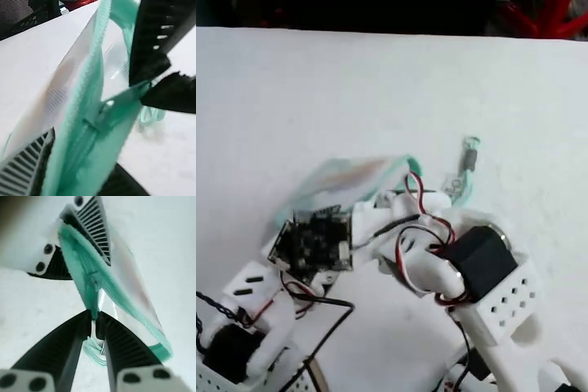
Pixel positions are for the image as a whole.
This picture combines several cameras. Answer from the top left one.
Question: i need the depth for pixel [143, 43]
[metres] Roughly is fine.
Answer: Maybe 0.12 metres.

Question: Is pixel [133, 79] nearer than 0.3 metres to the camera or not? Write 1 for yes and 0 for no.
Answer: 1

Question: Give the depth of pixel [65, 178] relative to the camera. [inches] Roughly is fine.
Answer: About 4 inches from the camera.

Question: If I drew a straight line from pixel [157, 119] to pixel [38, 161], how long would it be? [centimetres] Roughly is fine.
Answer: 19 centimetres

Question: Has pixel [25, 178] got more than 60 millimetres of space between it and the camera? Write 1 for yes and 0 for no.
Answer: 1

